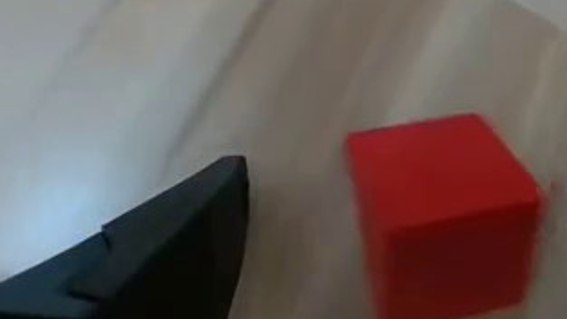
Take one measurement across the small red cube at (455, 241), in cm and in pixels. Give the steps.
Physical span ≈ 3.7 cm
Edge pixels: (432, 119), (470, 317)
Span in pixels = √((470 - 432)² + (317 - 119)²) = 202 px
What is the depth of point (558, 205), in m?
0.125
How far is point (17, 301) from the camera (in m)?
0.057
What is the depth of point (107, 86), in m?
0.112
